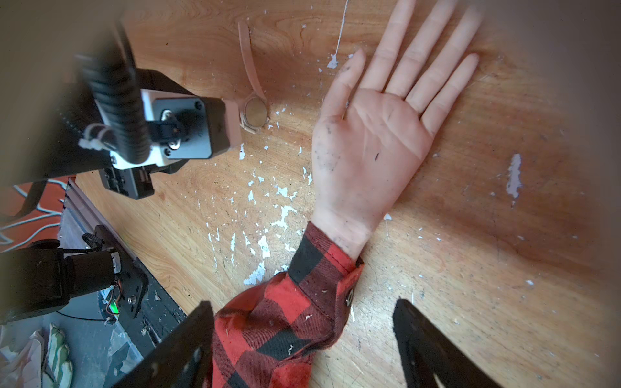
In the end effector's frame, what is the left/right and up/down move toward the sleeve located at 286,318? Left 14 millimeters, then down 73 millimeters
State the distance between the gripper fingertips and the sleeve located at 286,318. Around 89 millimeters
